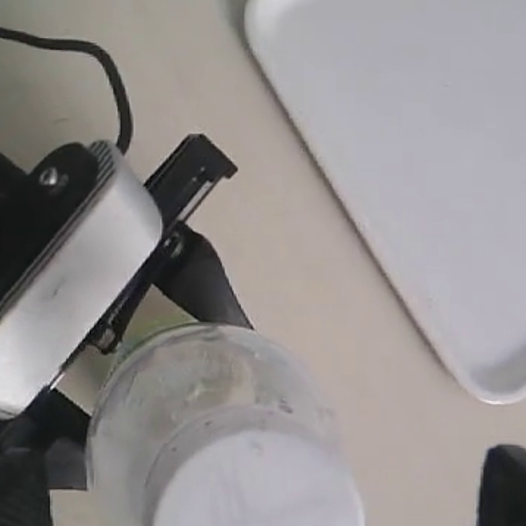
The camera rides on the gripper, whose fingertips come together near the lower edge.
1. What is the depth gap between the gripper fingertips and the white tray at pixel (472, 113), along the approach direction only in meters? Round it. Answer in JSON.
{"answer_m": 0.32}
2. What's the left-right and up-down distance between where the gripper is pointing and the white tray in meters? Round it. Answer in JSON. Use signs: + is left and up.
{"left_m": -0.12, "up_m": 0.03}
